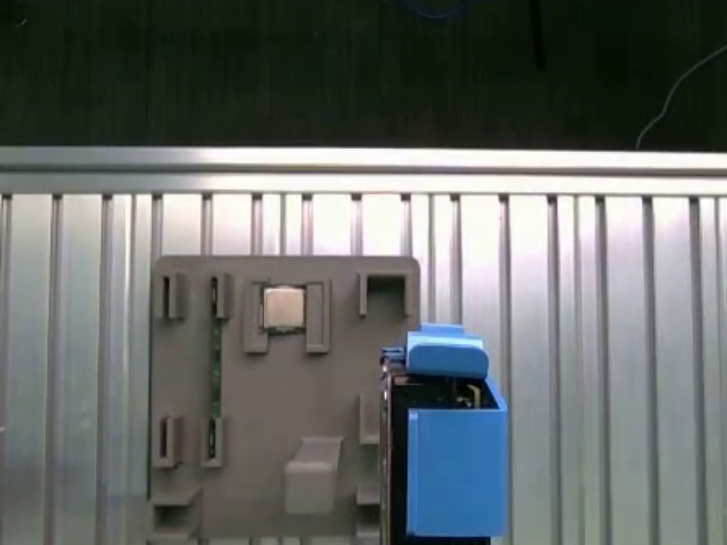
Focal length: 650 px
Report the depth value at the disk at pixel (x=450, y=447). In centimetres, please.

~12.1 cm.

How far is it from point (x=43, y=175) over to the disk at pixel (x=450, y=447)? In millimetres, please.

~496 mm.

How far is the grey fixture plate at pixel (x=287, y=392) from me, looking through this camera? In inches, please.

~19.6 in.

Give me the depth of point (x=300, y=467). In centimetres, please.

~36.2 cm.

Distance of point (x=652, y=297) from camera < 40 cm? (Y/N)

N.

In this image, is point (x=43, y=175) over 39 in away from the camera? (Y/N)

N.

